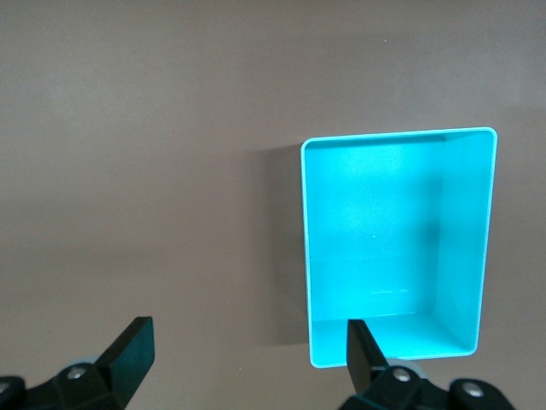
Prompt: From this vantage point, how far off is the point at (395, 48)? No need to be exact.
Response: Estimated at 18in.

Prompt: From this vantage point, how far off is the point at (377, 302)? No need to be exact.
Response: Estimated at 22in.

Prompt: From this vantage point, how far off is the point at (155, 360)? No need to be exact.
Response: Estimated at 22in.

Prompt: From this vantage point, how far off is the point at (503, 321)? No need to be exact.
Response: Estimated at 22in.

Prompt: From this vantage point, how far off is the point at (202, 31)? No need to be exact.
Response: Estimated at 18in.

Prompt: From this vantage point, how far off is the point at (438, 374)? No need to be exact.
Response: Estimated at 23in.

